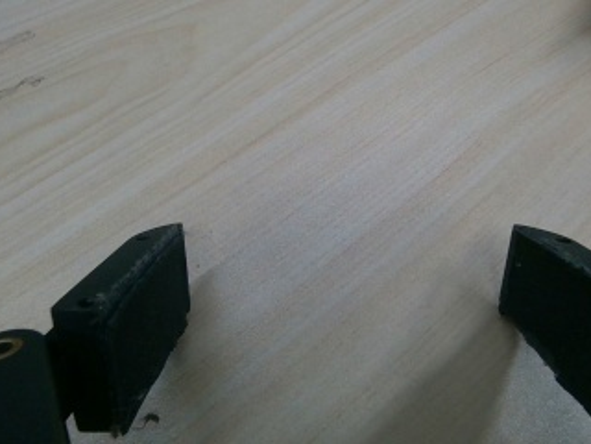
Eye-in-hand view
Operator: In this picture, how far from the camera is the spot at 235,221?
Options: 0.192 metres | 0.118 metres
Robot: 0.118 metres
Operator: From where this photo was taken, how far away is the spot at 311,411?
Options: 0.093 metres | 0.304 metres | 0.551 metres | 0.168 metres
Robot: 0.093 metres
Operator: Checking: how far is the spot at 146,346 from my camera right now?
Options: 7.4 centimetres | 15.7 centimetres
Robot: 7.4 centimetres
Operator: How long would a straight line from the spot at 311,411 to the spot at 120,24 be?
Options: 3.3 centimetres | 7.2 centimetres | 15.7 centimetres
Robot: 15.7 centimetres
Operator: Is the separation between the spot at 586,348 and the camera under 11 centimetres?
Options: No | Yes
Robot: Yes
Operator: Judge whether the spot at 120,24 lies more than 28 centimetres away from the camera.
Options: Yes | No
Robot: No
